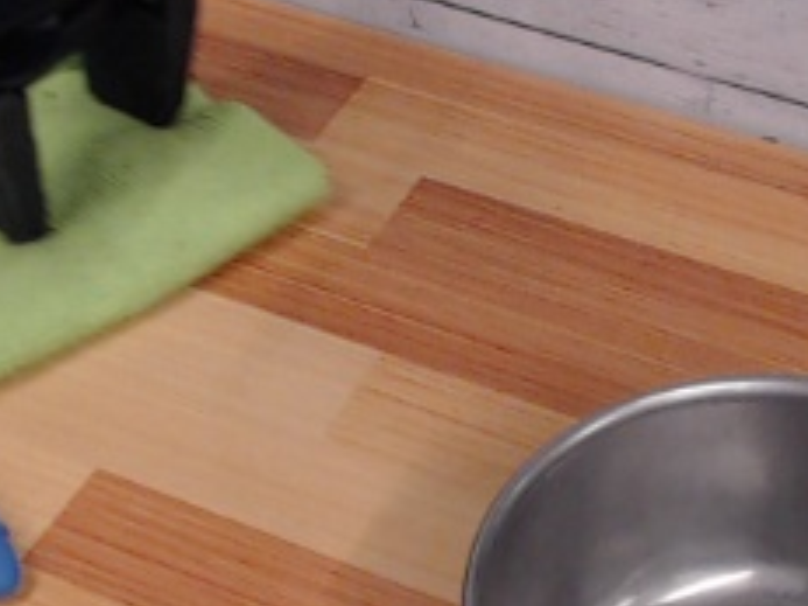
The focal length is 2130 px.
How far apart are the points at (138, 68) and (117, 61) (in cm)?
0.7
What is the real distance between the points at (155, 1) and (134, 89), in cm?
3.2
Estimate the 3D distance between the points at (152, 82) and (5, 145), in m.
0.07
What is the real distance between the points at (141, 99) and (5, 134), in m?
0.07
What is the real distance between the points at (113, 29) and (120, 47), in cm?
0.5
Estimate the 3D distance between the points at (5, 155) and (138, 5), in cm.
6.4
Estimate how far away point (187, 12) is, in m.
0.53
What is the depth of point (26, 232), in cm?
51.5
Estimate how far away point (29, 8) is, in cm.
47.9
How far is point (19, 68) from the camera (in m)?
0.49
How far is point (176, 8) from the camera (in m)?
0.53
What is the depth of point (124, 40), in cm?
54.1
